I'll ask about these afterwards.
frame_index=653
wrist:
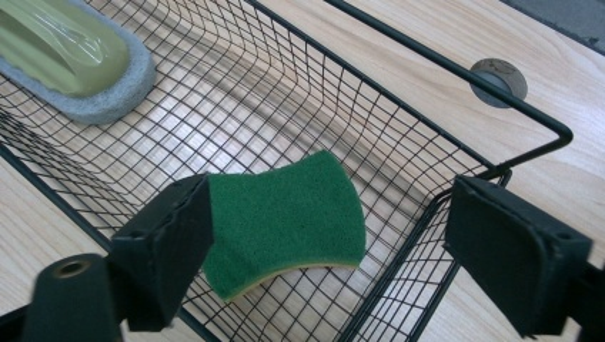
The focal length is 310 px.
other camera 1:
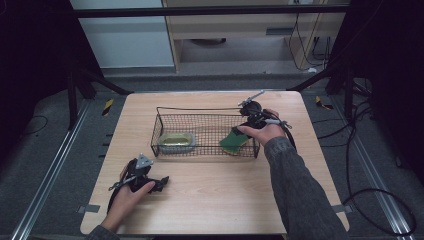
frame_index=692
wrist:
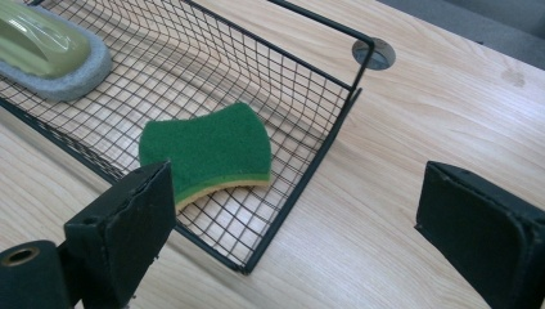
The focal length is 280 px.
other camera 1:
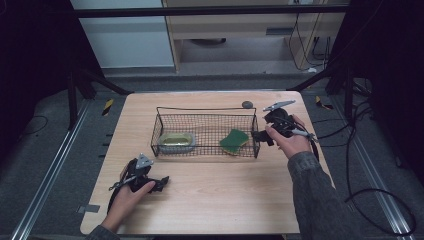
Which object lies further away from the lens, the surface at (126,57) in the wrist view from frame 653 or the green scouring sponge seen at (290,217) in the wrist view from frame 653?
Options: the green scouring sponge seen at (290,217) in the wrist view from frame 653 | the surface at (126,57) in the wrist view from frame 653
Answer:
the surface at (126,57) in the wrist view from frame 653
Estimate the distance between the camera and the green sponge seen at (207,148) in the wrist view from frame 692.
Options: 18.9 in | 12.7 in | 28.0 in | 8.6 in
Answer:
8.6 in
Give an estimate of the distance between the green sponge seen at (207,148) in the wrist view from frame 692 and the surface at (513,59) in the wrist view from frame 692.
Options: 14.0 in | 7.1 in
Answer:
14.0 in
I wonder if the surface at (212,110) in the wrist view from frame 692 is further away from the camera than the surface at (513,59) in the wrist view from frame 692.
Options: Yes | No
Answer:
No
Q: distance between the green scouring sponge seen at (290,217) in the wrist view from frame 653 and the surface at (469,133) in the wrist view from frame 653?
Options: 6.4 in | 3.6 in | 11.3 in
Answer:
6.4 in
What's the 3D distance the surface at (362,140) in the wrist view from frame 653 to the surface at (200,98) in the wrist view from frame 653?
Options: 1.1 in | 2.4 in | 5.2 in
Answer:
5.2 in
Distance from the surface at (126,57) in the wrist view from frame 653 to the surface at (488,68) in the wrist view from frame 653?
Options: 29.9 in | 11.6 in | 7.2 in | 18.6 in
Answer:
11.6 in
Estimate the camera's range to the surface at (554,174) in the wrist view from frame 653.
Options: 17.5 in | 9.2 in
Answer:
9.2 in
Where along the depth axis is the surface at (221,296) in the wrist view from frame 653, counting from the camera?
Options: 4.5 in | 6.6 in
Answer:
6.6 in
